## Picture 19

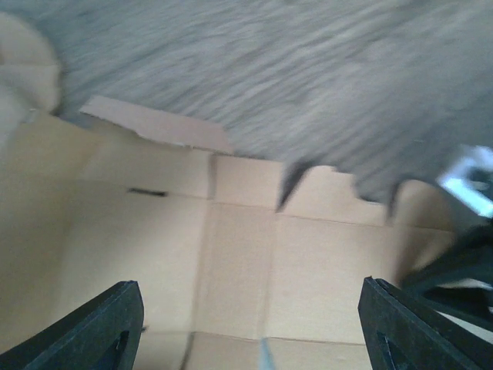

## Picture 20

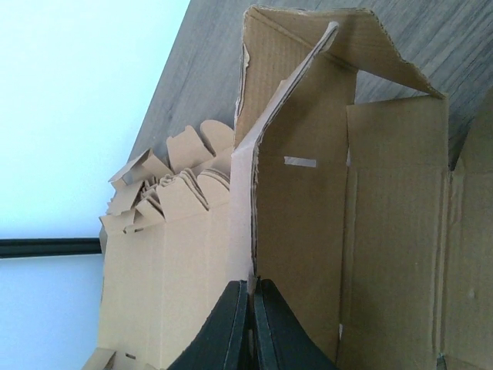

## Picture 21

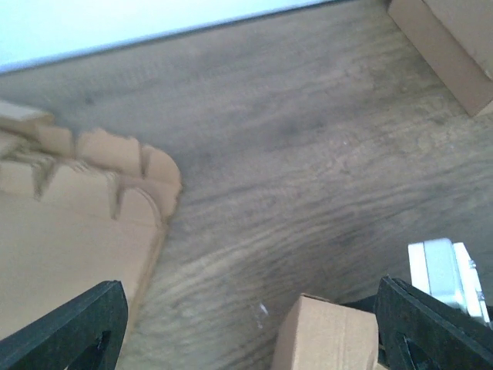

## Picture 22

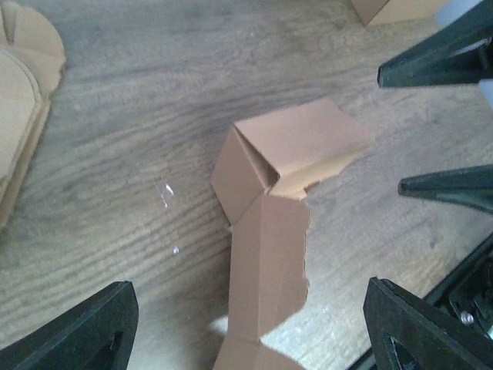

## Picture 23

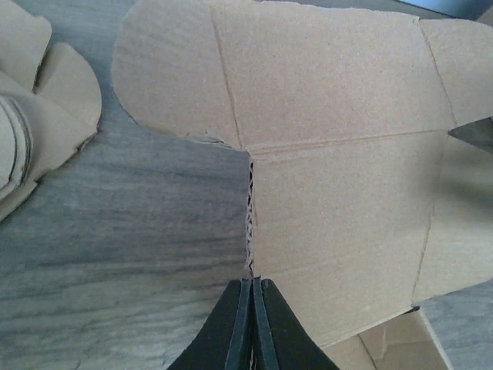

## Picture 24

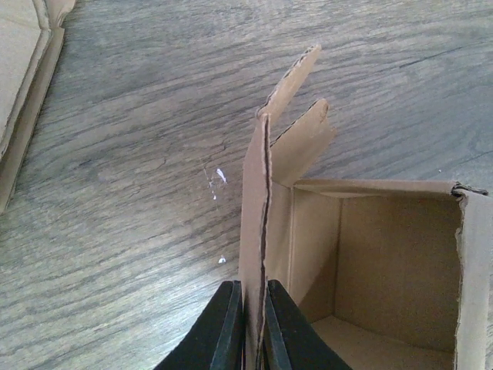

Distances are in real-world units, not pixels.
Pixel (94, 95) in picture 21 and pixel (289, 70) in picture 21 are 0.298 meters apart.
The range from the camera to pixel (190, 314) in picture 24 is 0.221 meters.
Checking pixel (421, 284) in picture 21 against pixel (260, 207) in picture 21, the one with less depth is pixel (421, 284) in picture 21.
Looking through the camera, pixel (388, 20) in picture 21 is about 0.559 meters away.
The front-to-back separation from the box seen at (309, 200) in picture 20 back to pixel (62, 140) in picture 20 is 0.355 meters.
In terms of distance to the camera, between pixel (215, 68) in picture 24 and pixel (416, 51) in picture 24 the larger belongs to pixel (416, 51) in picture 24.
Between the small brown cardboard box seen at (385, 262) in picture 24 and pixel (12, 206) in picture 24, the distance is 0.258 meters.
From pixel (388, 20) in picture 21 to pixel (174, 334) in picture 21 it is 0.625 meters.
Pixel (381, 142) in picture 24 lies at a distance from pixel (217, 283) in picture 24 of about 0.183 meters.
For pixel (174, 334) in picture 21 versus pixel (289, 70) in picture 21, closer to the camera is pixel (174, 334) in picture 21.
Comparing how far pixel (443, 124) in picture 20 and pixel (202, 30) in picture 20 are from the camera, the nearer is pixel (443, 124) in picture 20.
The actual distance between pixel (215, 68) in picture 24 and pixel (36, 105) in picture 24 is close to 0.125 meters.
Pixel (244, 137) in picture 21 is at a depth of 0.420 meters.
